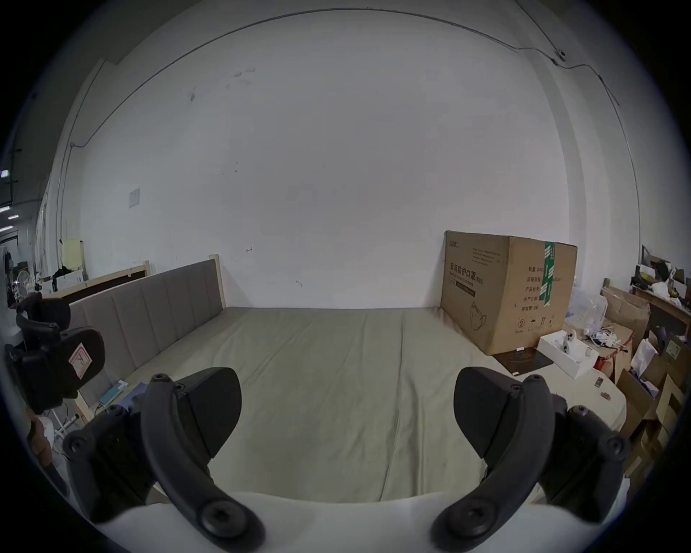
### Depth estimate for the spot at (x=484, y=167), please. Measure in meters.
~1.019 meters

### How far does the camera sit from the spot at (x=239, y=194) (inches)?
~45.4 inches

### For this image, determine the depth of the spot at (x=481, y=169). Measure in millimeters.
~1026 millimeters

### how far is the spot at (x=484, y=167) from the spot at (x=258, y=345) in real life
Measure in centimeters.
~167.3 centimeters

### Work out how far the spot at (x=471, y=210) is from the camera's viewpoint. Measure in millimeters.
~1106 millimeters

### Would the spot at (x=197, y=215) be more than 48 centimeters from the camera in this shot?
Yes

